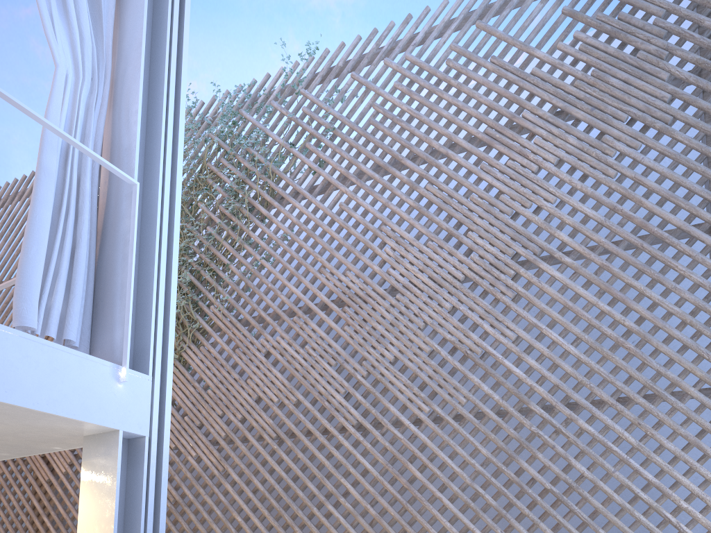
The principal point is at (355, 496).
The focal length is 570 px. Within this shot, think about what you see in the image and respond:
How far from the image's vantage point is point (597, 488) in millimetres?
2672

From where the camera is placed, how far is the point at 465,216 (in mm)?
3055

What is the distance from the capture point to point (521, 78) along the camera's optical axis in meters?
3.01

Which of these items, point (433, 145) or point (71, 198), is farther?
point (433, 145)

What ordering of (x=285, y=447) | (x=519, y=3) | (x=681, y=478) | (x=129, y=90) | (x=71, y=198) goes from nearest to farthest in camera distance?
(x=71, y=198)
(x=129, y=90)
(x=681, y=478)
(x=519, y=3)
(x=285, y=447)

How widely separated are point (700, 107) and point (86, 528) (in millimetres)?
3164

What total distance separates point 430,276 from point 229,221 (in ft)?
5.22

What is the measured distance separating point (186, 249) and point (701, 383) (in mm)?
3204

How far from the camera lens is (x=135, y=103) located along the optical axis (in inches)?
61.2

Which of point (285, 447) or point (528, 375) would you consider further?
point (285, 447)

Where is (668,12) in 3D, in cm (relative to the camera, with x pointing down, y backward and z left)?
(-235, -278, -152)

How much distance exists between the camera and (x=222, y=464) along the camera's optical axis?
11.6 ft

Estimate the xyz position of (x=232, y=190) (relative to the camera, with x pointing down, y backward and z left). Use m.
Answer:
(-2.01, -3.75, 0.80)

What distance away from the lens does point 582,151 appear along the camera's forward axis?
2835 millimetres

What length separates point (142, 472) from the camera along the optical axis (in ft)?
4.90

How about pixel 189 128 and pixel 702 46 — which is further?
pixel 189 128

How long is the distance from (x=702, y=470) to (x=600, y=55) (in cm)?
213

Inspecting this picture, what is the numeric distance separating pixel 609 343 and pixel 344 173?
1.97 m

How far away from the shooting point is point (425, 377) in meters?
3.03

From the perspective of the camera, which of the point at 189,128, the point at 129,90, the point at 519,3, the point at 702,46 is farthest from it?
the point at 189,128

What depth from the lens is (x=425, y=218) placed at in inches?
178

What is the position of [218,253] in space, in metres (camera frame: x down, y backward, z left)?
(-1.59, -3.74, 0.90)

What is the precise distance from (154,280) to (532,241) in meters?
2.08
